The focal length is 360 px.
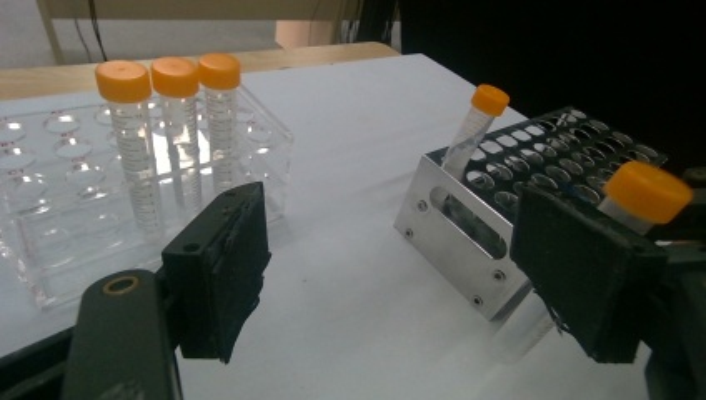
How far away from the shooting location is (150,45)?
185.2 cm

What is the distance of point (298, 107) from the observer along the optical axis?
1.329 feet

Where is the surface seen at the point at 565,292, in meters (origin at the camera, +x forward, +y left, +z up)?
(0.082, -0.049, -0.021)

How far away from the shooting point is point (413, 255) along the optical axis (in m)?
0.279

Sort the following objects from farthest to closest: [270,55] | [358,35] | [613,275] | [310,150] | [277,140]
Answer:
1. [358,35]
2. [270,55]
3. [310,150]
4. [277,140]
5. [613,275]

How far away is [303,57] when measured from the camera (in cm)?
55.4

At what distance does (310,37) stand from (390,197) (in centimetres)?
169.3

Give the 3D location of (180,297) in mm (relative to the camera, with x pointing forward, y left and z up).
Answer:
(68, 32, -19)

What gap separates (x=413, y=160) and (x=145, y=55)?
187.7cm

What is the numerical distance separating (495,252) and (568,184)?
83 millimetres

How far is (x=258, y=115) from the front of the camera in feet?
0.801

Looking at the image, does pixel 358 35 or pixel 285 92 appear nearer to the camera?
pixel 285 92

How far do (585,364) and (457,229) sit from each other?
0.410 feet

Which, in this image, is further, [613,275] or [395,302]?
[395,302]

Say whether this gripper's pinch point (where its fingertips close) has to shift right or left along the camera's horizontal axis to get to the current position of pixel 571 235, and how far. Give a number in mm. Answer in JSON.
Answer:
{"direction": "right", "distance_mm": 38}

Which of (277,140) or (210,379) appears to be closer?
(210,379)

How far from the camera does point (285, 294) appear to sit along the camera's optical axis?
9.08 inches

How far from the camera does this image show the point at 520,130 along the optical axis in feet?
1.019

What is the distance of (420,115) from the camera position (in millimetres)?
454

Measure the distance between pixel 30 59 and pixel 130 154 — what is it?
1.979m

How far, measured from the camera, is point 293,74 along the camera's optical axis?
0.465m

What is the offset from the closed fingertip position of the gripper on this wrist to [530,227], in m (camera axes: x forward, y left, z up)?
(-0.018, -0.037, -0.001)

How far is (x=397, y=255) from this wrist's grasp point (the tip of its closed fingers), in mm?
169

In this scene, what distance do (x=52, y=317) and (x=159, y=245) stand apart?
61mm

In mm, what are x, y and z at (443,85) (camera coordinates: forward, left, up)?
(543, -140, 171)

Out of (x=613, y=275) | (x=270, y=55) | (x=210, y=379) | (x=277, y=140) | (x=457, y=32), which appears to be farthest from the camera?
(x=457, y=32)

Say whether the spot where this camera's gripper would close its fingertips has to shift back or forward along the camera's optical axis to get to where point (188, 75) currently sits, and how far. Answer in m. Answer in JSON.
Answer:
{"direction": "forward", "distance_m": 0.057}
